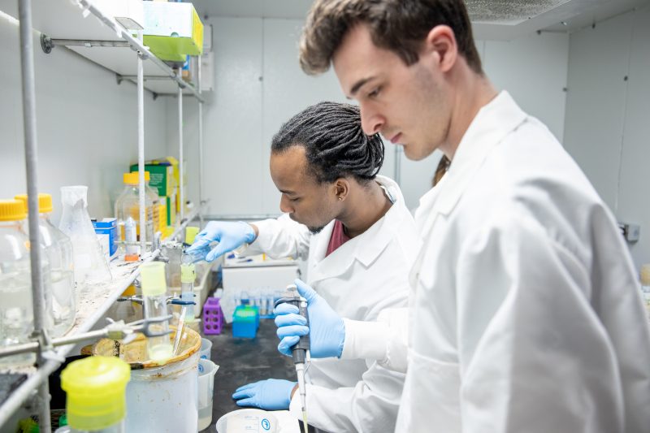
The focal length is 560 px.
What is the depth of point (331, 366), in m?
1.309
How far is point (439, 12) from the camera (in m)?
0.765
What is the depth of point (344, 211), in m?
1.306
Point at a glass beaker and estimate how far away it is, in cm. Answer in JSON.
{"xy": [82, 238], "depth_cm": 99.5}
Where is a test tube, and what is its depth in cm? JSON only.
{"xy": [156, 309], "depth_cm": 98.0}
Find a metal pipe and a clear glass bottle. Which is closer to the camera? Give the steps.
Metal pipe: at (140, 149), depth: about 117.0 cm
Clear glass bottle: at (58, 268), depth: about 83.3 cm
Depths: 83.3 < 117.0
Closer: clear glass bottle
